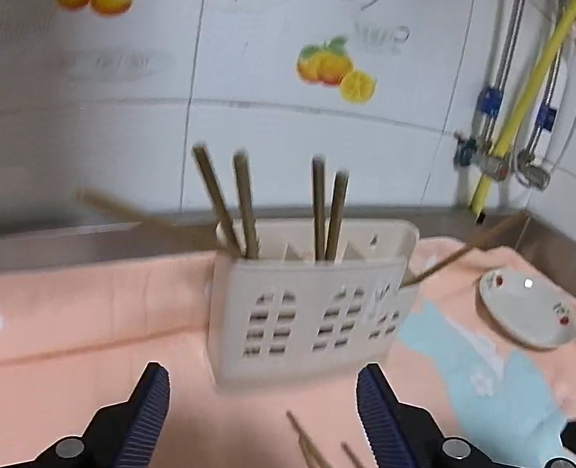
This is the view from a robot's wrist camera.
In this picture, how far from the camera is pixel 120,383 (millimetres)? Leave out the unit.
304
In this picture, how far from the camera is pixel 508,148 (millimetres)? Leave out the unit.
527
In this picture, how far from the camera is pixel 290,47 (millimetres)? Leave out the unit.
342
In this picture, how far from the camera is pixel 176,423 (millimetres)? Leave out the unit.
283
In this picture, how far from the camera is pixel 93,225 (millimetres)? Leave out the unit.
338
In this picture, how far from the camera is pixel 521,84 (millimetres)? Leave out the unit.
495
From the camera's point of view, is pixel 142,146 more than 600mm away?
No
